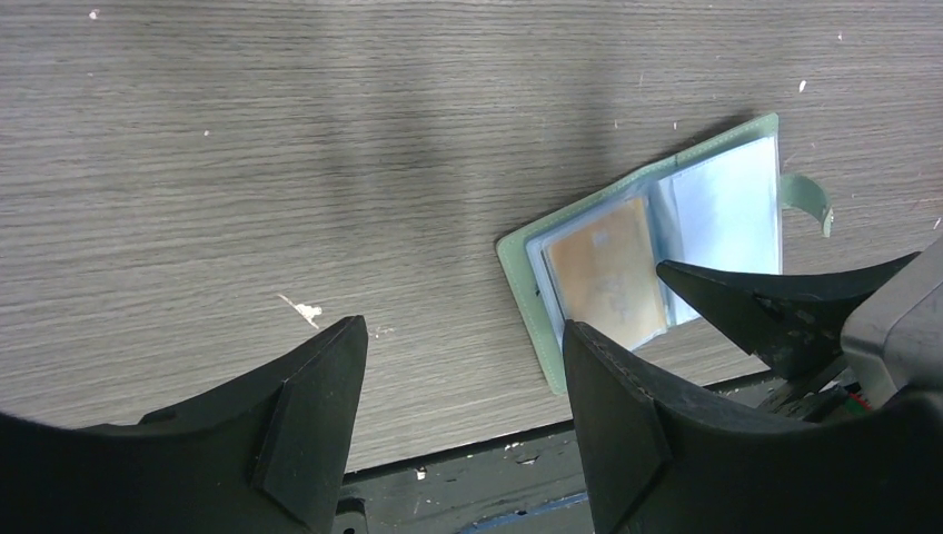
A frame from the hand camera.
(1) How far ahead of your fingertips is the larger white fleck at x=300, y=309, counting only the way the gripper faces (centimeters)? A rough figure will do. Say it as you would aloud.
Solution: four centimetres
(2) how far left-right is the larger white fleck at x=300, y=309 relative to the hand
In centimeters, please. A rough figure will do. Say it as you would aloud.
Solution: seven centimetres to the left
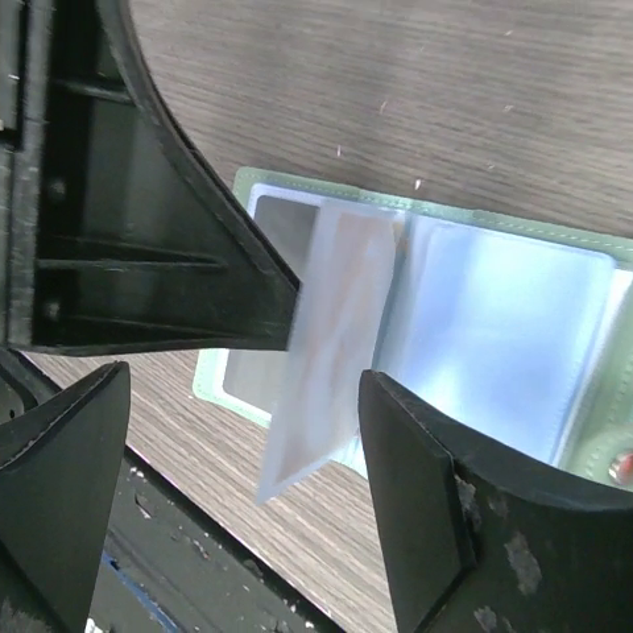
(3) How far ahead of your fingertips is the holder at x=505, y=317, counting only the way the gripper faces (centimeters)? A rough figure will do. Say it as you would aloud.
Solution: three centimetres
(4) how far left-right is the holder at x=505, y=317 relative to the hand
In centimeters, please. A rough figure will do. Say it as you would aloud.
Solution: eight centimetres to the right
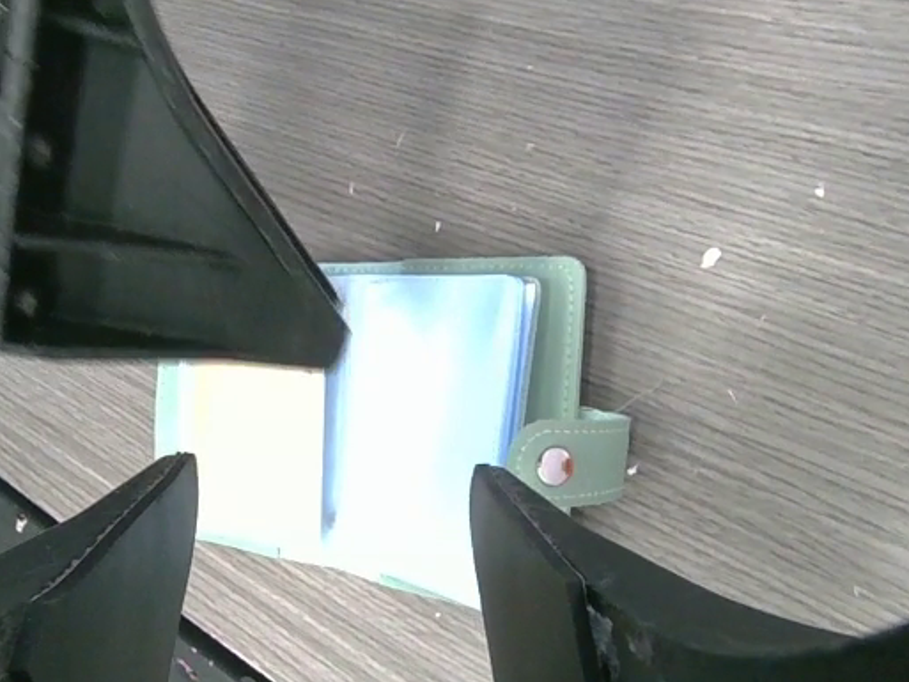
(5) How far ahead of your fingertips is the snap strap at x=569, y=459, counting only the way the gripper faces (centimeters)? A rough figure will do. Say it as you would aloud.
Solution: three centimetres
(6) how far left-right is the snap strap at x=569, y=459 relative to the hand
In centimeters, please. A rough figure will do. Say it as you would aloud.
Solution: six centimetres to the right
